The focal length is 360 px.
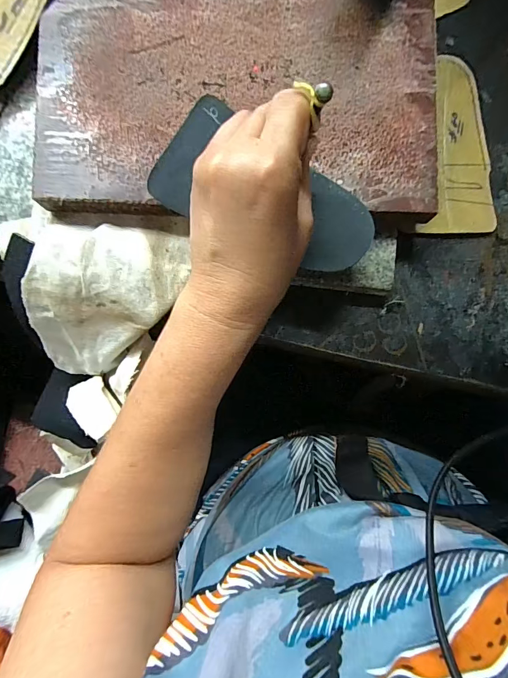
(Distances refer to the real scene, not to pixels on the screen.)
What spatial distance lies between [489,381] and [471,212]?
139mm

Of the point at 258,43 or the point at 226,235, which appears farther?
the point at 258,43

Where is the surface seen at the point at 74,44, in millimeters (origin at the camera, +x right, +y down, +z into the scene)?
(-123, -202, 270)

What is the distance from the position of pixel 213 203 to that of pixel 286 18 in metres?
0.190

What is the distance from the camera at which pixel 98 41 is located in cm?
27.1

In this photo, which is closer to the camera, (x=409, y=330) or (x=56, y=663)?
(x=56, y=663)

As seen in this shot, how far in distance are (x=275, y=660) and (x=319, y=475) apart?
0.174 meters

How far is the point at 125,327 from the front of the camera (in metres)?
0.290

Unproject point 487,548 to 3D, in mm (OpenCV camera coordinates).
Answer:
(154, 138, 221)

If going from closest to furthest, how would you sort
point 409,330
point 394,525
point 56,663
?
point 56,663
point 394,525
point 409,330

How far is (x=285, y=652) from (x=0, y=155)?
374mm

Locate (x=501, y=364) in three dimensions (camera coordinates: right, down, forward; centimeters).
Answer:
(20.2, 2.1, 28.0)

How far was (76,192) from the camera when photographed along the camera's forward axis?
0.258 meters

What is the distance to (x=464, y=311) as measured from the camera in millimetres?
286

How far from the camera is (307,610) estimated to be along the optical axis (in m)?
0.197

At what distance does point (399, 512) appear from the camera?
0.268 meters

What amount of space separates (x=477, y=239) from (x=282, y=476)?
0.276 meters

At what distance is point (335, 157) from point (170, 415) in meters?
0.210

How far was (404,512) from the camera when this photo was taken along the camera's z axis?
26.7 centimetres

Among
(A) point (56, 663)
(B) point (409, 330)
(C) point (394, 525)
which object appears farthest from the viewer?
(B) point (409, 330)

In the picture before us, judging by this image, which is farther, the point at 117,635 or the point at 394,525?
the point at 394,525

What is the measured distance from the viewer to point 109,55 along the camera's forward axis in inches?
10.65

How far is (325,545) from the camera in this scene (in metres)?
0.242
